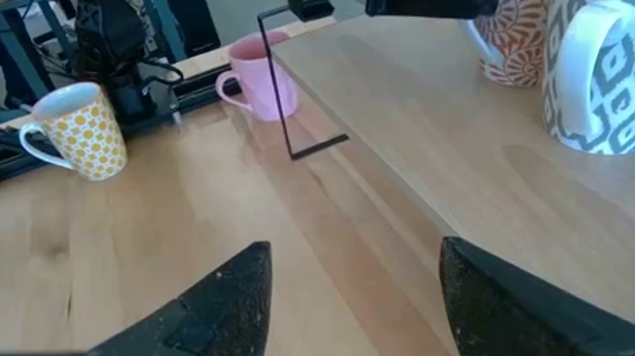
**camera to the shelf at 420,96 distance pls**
Maybe 35.5 centimeters.

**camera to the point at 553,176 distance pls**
Maybe 26.9 centimeters.

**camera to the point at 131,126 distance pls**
Maybe 64.2 centimeters.

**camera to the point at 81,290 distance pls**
Maybe 44.9 centimeters.

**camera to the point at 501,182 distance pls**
Maybe 27.2 centimeters.

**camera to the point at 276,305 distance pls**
Maybe 40.2 centimeters.

